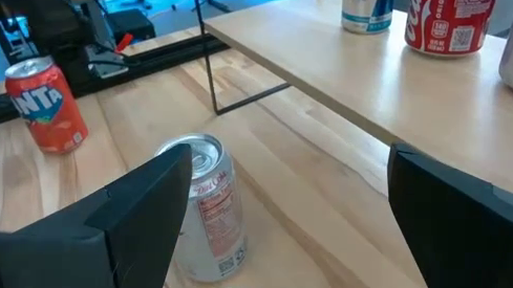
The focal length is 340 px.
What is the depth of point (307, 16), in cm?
42.5
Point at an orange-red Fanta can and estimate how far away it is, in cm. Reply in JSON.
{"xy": [46, 105], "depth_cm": 42.5}
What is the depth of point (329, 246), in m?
0.317
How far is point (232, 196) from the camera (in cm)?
26.4
